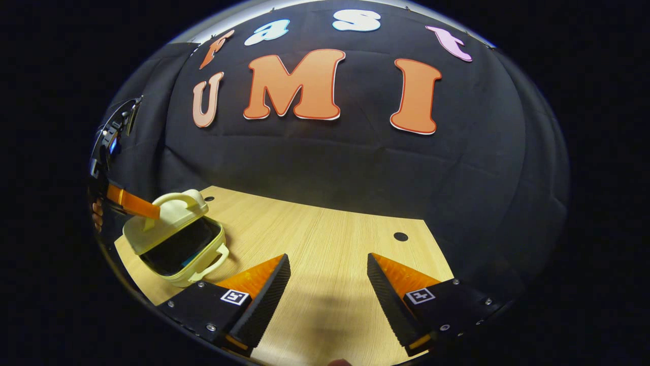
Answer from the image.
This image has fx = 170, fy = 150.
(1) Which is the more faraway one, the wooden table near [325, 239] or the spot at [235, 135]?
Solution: The spot at [235, 135]
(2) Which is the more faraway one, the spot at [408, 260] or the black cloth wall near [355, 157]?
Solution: The black cloth wall near [355, 157]
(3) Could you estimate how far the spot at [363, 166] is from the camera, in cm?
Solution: 53.1 centimeters
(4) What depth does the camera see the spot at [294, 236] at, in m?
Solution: 0.482 meters
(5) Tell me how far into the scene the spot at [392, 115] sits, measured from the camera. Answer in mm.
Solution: 426 millimeters
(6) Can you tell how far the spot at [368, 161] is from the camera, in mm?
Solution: 519 millimeters
